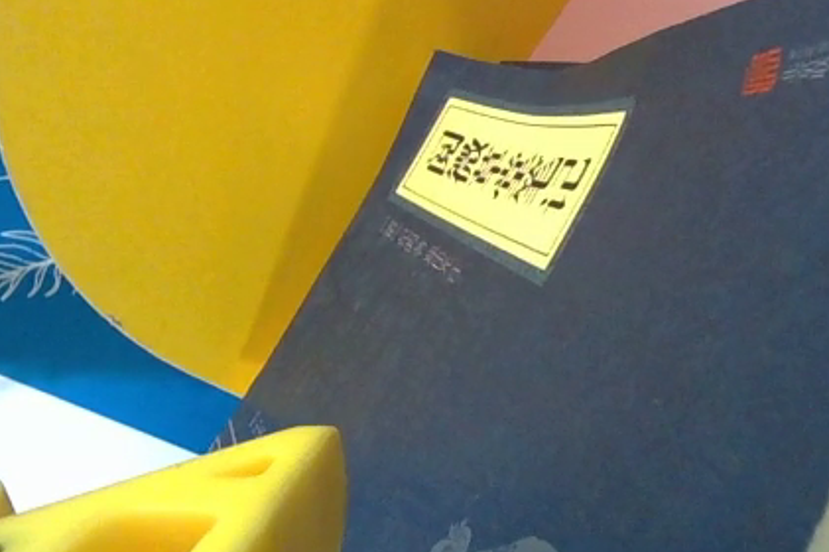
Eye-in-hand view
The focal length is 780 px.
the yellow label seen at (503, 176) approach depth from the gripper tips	0.073 m
